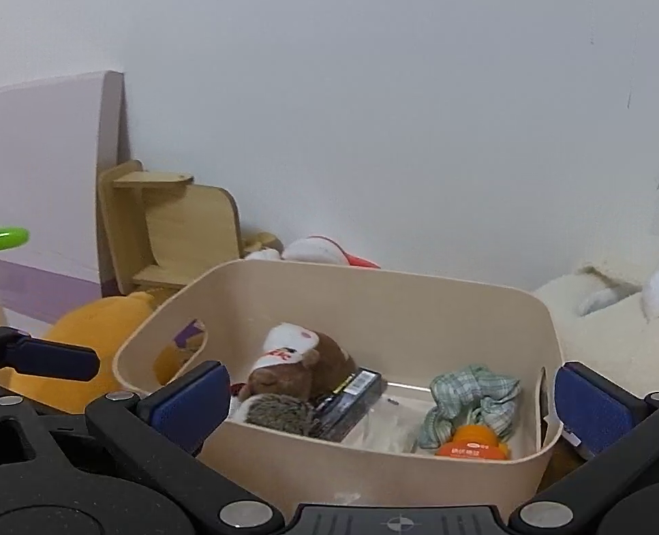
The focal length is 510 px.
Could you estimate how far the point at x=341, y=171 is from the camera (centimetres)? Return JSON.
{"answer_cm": 59.3}
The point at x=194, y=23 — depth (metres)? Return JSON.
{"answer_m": 0.580}
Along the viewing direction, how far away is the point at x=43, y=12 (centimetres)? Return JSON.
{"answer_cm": 65.7}
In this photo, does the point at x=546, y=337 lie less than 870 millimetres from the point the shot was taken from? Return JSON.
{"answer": true}
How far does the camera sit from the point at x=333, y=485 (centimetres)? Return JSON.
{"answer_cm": 27.2}
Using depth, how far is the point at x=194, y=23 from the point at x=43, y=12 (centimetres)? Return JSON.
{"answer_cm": 32.3}
